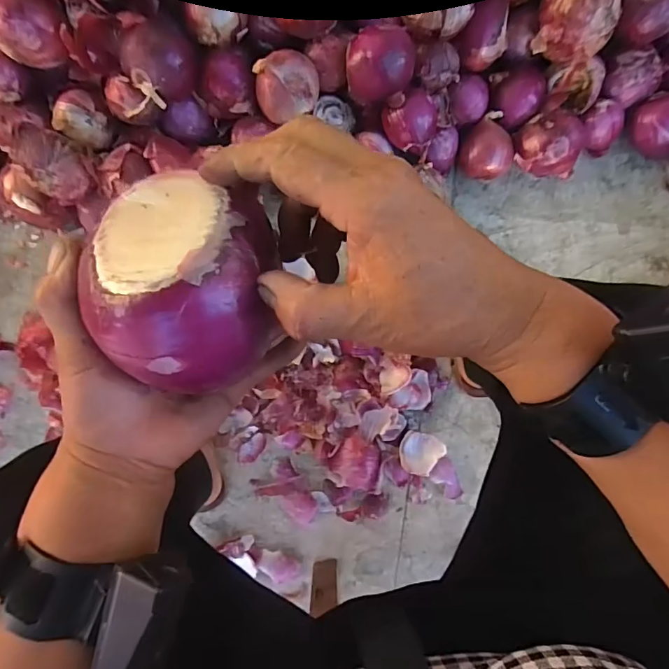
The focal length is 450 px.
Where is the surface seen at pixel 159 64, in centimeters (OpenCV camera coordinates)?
(-21.2, -32.8, 54.4)

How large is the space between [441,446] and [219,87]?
0.603 meters

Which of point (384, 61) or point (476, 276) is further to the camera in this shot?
point (384, 61)

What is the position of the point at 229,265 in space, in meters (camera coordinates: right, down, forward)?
(-0.044, -0.029, 0.187)

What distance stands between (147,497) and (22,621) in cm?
7.3

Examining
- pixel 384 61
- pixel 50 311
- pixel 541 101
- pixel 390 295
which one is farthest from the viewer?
pixel 541 101

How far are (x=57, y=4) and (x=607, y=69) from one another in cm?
73.4

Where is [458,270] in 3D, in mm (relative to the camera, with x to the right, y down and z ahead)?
(48, -25, 176)

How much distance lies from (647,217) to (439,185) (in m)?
0.346

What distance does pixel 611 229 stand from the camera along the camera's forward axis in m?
0.720

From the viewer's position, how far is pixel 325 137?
7.67 inches

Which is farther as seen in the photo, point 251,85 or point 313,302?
point 251,85

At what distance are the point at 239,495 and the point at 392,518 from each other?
25.1 cm

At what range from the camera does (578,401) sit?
18.8 cm

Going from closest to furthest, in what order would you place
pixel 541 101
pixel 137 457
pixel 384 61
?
pixel 137 457 < pixel 384 61 < pixel 541 101

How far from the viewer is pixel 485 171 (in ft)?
2.188

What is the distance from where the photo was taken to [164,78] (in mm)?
556

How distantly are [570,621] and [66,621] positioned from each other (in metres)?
0.312

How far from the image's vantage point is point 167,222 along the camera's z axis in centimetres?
19.6

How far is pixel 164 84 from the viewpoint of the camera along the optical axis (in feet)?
1.846

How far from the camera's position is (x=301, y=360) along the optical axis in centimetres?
71.3

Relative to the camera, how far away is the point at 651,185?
28.06 inches
